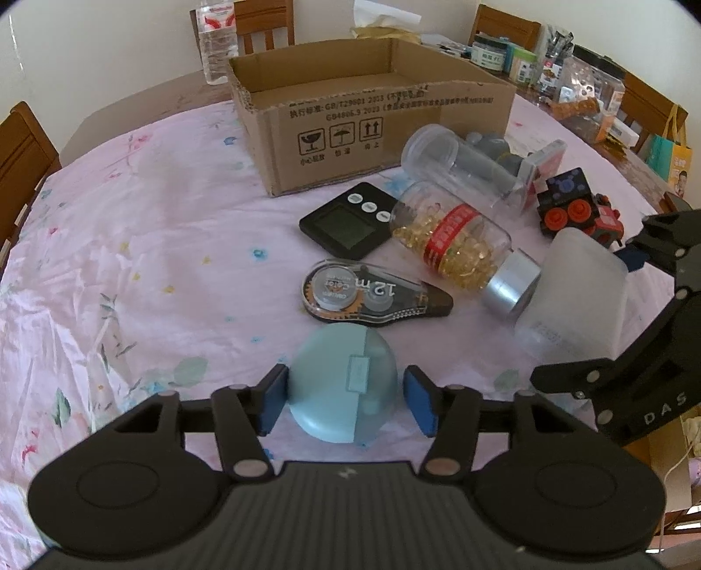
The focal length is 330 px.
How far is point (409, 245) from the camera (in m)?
0.198
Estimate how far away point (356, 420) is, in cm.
13.0
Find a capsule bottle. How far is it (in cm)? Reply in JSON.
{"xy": [455, 245], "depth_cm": 17.0}
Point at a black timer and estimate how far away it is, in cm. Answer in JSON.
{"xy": [345, 223], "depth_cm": 21.7}
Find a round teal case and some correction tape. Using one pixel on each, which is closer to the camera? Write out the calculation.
Round teal case: at (342, 394), depth ~ 13.4 cm
Correction tape: at (368, 296), depth ~ 18.1 cm
Comparison: 13.4 < 18.1
Closer: round teal case
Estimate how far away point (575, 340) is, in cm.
13.6
